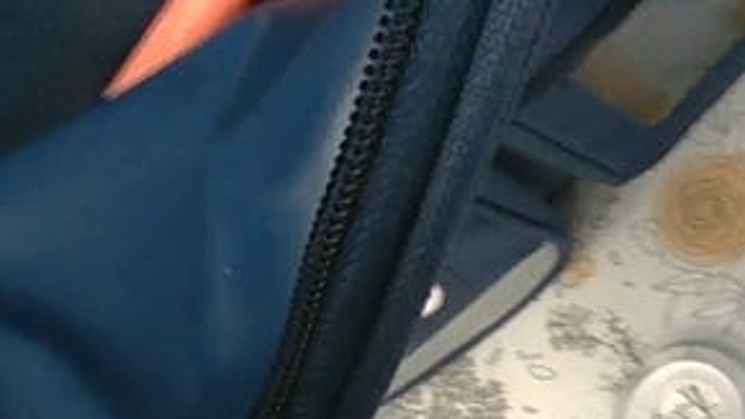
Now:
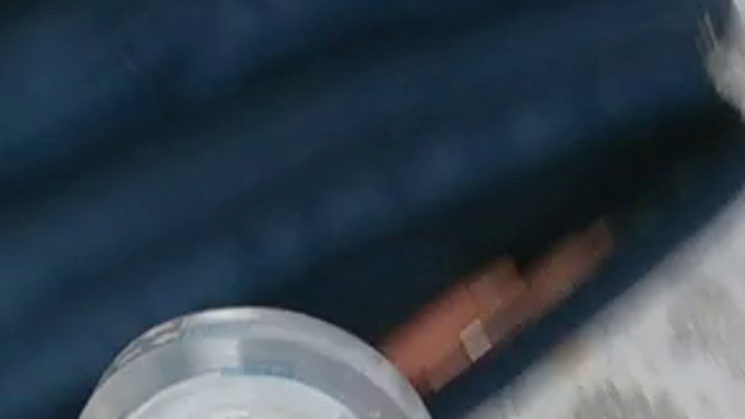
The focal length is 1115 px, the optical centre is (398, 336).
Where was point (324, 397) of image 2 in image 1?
moved
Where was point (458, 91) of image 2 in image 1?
out of view
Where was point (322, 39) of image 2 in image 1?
out of view
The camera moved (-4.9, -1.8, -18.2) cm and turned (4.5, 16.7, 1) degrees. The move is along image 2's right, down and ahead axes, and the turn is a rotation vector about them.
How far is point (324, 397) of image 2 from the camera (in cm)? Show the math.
In image 1: it moved, so can't triangulate
Depth ~ 13.8 cm
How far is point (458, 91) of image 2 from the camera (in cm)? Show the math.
In image 1: out of view, so can't triangulate
Depth ~ 24.0 cm
